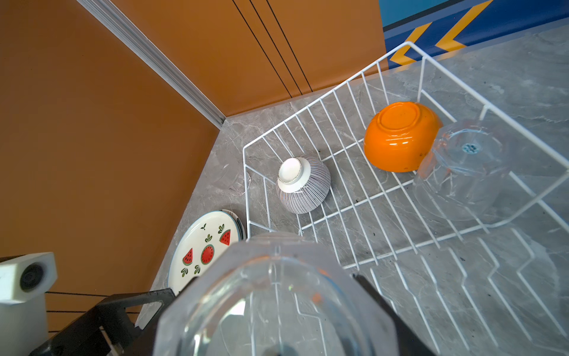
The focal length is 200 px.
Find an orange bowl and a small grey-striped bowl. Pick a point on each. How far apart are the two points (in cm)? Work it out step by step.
Orange bowl: at (402, 131), depth ≈ 28.7 cm
Small grey-striped bowl: at (305, 179), depth ≈ 34.7 cm
Gap in the image plane ≈ 14.7 cm
Depth gap = 34.7 − 28.7 = 6.0 cm
Total distance = √(gap in the image plane² + depth gap²) = √(14.7² + 6.0²) = 15.9 cm
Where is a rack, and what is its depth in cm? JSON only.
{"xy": [467, 278], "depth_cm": 24.0}
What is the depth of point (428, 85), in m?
0.383
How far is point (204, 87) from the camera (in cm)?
71.4
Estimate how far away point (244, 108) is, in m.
0.749
